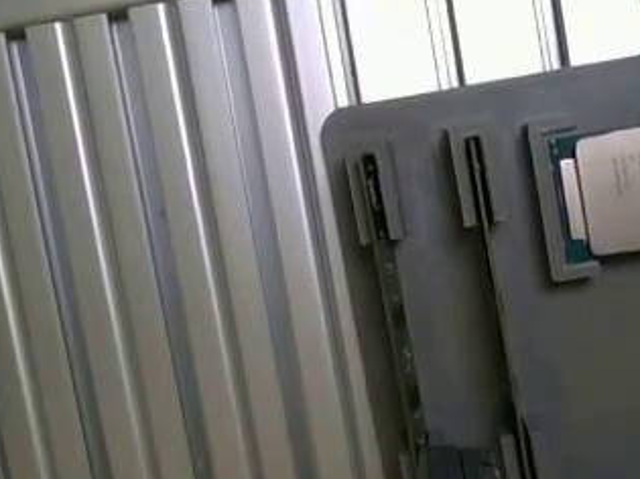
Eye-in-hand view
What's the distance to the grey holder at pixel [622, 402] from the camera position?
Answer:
28.9 cm
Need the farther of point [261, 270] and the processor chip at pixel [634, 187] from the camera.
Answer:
point [261, 270]
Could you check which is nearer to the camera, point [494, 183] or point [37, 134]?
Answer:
point [494, 183]
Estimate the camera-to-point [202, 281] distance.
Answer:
31.6 cm
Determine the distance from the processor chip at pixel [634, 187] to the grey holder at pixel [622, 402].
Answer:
8.2 cm
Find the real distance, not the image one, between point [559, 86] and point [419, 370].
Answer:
11.7 cm
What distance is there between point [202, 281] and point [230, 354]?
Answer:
3.1 cm
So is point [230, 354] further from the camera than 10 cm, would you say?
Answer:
yes
